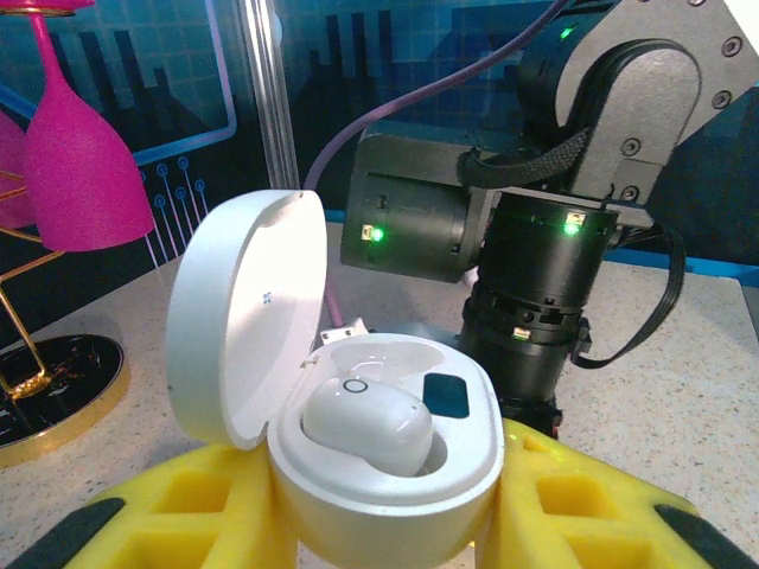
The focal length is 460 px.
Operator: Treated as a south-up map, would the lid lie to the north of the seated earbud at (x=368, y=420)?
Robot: no
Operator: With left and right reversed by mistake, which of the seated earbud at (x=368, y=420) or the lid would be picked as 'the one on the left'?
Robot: the seated earbud
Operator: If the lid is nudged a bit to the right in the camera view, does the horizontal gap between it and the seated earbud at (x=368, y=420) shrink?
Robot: yes
